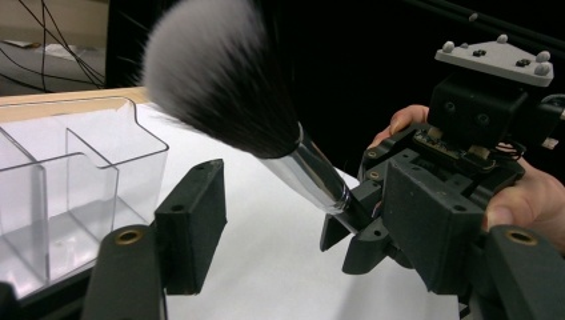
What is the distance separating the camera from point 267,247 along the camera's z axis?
0.953 feet

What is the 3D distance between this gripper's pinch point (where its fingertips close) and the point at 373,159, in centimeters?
7.9

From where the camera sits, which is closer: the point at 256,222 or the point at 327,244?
the point at 327,244

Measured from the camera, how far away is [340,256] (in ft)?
1.037

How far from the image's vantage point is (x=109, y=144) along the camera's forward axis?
0.240 meters

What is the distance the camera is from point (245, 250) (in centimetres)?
27.8

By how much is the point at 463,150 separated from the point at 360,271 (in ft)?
0.353

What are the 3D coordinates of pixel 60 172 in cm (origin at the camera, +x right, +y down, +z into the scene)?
(-11.9, 0.7, 15.3)

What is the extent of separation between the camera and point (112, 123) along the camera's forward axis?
23.3 cm

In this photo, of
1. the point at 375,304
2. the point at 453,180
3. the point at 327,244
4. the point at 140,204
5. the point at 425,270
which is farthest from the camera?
the point at 375,304

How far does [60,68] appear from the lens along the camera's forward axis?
67.51 inches

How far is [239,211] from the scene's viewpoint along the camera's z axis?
0.321 m

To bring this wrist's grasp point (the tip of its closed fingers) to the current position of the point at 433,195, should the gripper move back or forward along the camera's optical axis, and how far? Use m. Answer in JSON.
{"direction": "back", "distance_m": 0.036}

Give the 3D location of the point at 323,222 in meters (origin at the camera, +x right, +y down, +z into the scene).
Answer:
(0.050, 0.077, 0.359)

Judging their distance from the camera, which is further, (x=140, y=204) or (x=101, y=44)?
(x=101, y=44)

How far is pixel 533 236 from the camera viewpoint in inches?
2.52

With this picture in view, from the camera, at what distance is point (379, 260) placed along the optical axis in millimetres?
134

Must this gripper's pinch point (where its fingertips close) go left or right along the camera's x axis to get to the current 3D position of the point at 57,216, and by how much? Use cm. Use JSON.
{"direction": "left", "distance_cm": 14.1}

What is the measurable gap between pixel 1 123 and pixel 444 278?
238 mm

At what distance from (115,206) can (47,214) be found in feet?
0.143

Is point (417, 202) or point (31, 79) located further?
point (31, 79)

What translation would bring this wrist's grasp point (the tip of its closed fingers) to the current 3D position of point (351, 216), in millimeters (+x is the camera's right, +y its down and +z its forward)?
(18, 16, 4)

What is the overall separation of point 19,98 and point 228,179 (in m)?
0.313

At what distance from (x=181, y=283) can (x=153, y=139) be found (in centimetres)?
18.0

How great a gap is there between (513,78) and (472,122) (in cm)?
3.1

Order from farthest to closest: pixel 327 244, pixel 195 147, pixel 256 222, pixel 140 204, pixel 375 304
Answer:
pixel 195 147 → pixel 256 222 → pixel 375 304 → pixel 140 204 → pixel 327 244

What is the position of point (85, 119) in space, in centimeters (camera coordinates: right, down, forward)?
(-14.8, -3.1, 21.6)
